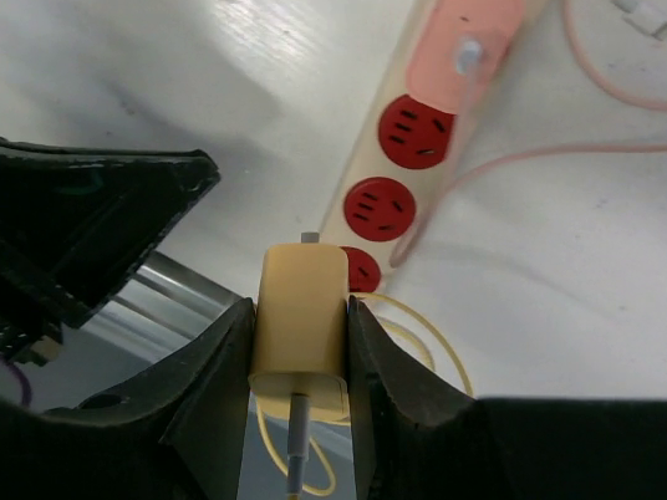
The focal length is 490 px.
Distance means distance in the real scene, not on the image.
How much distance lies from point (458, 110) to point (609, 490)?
0.156m

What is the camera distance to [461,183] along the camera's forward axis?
0.268 metres

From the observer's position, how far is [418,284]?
309 mm

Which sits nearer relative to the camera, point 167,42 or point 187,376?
point 187,376

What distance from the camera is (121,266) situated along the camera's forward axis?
0.196 metres

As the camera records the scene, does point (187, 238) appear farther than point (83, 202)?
Yes

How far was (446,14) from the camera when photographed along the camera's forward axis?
6.16 inches

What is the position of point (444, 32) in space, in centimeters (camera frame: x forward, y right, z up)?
(15.9, 3.6, 7.0)

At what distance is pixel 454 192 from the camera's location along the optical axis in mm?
271

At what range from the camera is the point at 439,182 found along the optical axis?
0.782 ft

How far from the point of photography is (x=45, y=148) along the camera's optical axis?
0.183 metres

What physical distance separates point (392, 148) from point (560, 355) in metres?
0.195

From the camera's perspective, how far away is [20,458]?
31 millimetres

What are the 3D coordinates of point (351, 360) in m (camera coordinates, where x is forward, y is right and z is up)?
(0.118, 0.004, -0.026)

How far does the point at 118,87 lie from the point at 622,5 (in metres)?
0.248

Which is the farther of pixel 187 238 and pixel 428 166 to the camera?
pixel 187 238

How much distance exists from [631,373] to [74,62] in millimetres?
390

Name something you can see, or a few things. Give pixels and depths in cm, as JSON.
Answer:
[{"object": "power strip", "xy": [395, 168], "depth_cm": 23.6}, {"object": "yellow plug", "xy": [301, 284], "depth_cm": 14.1}]
